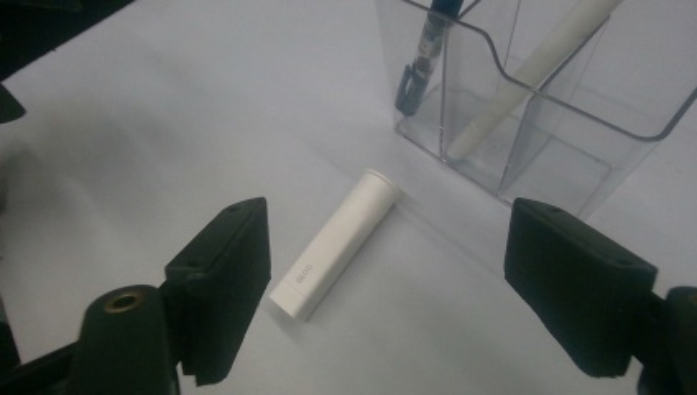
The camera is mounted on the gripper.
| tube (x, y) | 332,244 |
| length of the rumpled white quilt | no rumpled white quilt visible |
